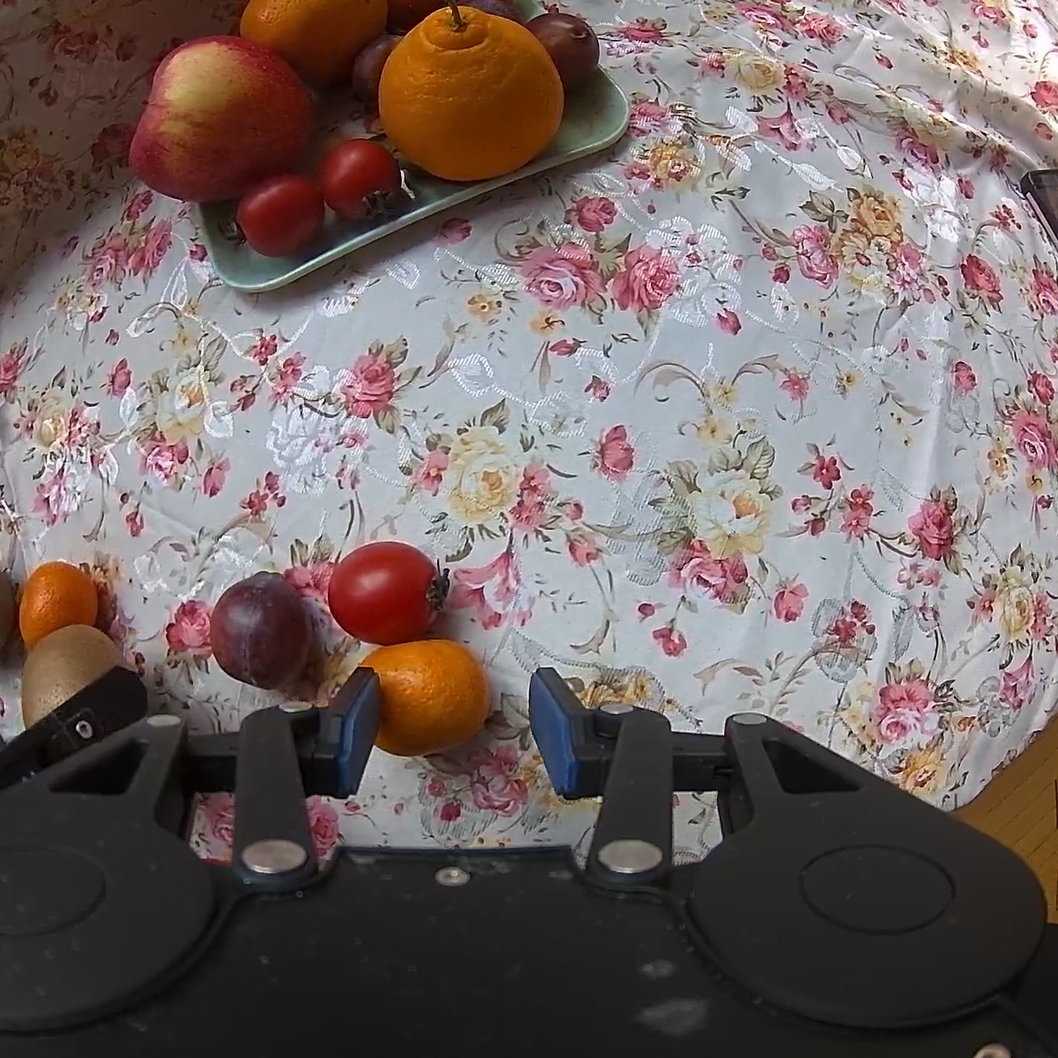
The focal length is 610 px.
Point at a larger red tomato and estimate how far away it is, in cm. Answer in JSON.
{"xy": [387, 592], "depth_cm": 17.5}
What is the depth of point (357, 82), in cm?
19.8
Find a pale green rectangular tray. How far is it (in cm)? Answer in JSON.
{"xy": [595, 119], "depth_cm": 19.8}
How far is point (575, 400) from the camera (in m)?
0.196
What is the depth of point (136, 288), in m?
0.231
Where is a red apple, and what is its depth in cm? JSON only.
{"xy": [229, 111], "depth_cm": 16.3}
